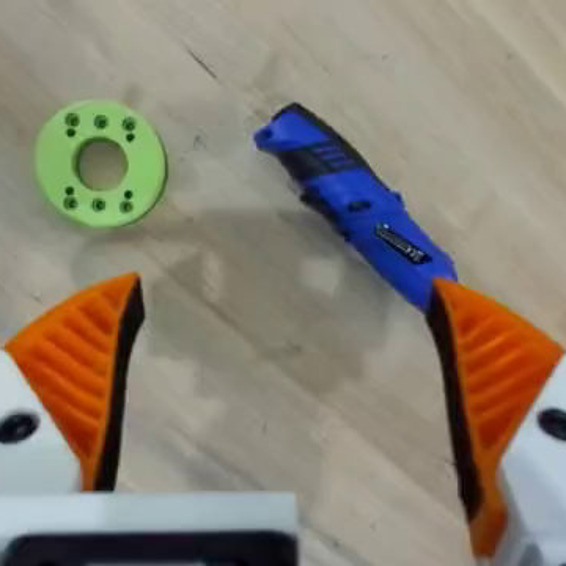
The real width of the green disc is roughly 8.7 centimeters.
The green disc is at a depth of 41.9 centimeters.
